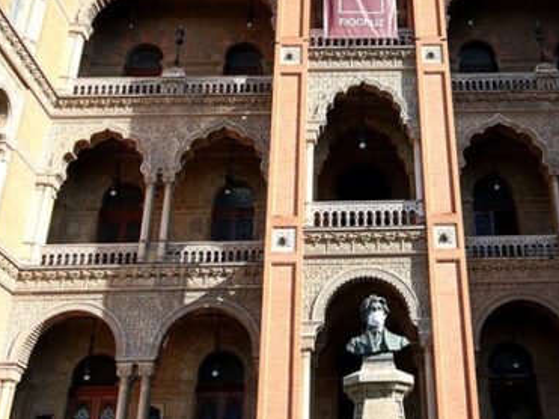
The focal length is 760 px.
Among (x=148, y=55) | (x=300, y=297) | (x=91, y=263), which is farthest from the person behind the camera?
(x=148, y=55)

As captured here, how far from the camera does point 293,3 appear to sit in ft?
61.4

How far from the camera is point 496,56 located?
2174 cm

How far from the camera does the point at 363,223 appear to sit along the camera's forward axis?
55.7 feet

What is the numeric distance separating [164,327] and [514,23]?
13.4 metres

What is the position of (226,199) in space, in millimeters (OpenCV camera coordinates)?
(-1331, -295, 21174)

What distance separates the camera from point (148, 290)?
18.1 meters

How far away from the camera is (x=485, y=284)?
682 inches

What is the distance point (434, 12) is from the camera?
18.2 m

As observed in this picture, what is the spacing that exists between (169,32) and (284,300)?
1079 centimetres

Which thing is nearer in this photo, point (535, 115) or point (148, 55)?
point (535, 115)

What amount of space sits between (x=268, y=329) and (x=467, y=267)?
5008 millimetres

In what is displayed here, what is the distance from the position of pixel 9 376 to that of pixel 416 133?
10.2 m

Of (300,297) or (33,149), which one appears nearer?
(300,297)

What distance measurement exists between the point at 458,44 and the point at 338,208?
26.7 ft

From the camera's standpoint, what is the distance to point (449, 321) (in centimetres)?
1511

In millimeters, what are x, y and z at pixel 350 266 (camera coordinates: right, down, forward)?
(1562, 1194, 16273)

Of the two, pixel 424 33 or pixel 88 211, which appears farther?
pixel 88 211

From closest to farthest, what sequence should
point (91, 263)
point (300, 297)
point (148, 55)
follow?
point (300, 297), point (91, 263), point (148, 55)

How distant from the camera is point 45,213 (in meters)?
19.4

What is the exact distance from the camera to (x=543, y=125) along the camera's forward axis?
18.9 m

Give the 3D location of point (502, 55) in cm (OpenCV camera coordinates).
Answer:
(666, -461, 2172)

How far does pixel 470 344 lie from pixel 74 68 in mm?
12839
